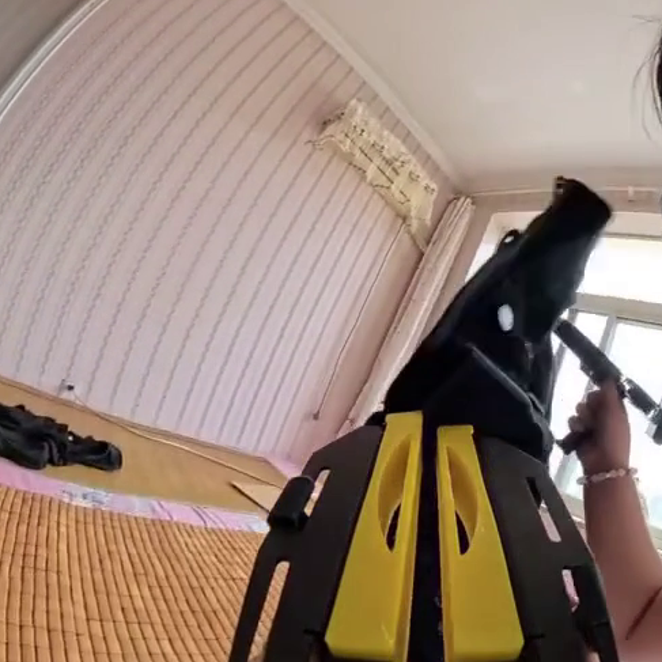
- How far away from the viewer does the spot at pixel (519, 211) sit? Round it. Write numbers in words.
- Two hundred seventy-four centimetres.
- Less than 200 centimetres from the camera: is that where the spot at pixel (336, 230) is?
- No.
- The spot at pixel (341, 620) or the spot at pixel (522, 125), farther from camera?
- The spot at pixel (522, 125).
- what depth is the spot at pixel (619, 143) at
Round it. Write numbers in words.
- Two hundred one centimetres.
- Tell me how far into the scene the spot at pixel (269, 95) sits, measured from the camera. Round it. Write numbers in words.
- Two hundred thirty-three centimetres.
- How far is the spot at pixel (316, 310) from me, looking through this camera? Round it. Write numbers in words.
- Two hundred seventy-four centimetres.
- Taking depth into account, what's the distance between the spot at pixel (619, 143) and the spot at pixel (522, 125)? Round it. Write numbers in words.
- Seventy centimetres.
